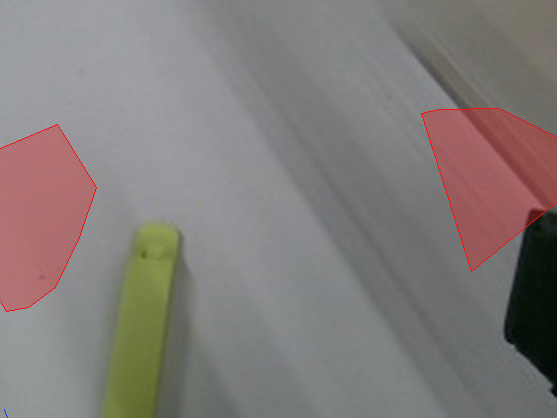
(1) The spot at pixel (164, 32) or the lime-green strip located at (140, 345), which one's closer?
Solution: Going with the lime-green strip located at (140, 345).
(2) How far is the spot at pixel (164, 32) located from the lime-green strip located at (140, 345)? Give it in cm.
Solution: That's roughly 11.2 centimeters.
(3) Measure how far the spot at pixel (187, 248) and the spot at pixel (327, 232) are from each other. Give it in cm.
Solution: Roughly 4.2 centimeters in a straight line.
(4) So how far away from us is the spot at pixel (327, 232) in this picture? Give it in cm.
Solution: Maybe 17.8 centimeters.
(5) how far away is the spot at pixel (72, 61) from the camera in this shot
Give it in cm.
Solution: The camera is 19.1 centimeters from the spot at pixel (72, 61).
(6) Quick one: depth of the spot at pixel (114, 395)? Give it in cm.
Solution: The spot at pixel (114, 395) sits about 14.5 centimeters away.
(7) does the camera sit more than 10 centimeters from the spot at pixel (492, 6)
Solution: yep
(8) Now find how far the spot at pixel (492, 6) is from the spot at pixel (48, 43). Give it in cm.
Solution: approx 14.2 centimeters
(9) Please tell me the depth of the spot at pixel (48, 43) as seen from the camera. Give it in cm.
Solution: 19.3 centimeters or so.
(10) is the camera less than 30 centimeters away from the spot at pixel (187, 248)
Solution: yep
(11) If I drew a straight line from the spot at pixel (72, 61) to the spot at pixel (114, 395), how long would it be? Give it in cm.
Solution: Roughly 11.5 centimeters in a straight line.
